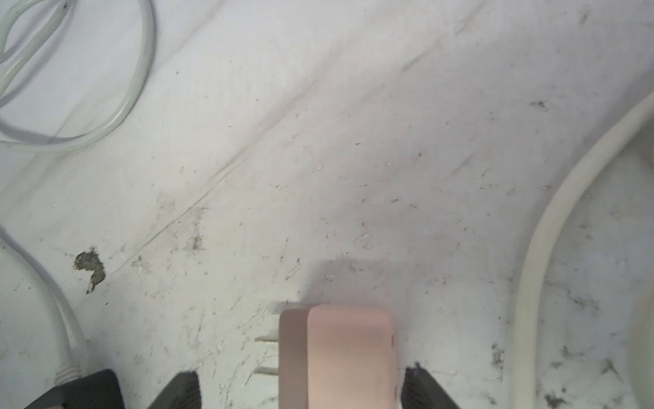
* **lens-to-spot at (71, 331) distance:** 8.3 inches
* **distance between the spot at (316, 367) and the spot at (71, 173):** 8.9 inches
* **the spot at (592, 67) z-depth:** 5.7 inches
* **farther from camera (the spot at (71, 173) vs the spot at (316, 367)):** the spot at (71, 173)
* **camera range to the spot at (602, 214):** 5.4 inches
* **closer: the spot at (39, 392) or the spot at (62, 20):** the spot at (39, 392)
